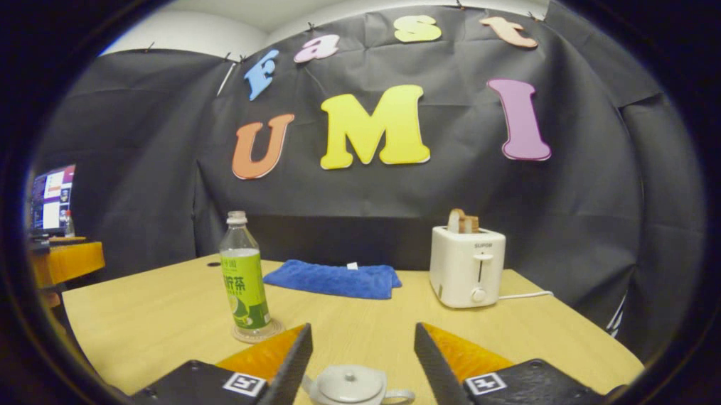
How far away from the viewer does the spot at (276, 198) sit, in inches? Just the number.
33.9
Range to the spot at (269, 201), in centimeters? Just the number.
87.1
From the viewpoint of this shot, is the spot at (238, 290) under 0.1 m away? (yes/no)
No
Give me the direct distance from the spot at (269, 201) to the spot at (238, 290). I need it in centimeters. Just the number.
65.3
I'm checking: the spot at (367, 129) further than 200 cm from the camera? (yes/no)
No
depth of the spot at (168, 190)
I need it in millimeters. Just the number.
908
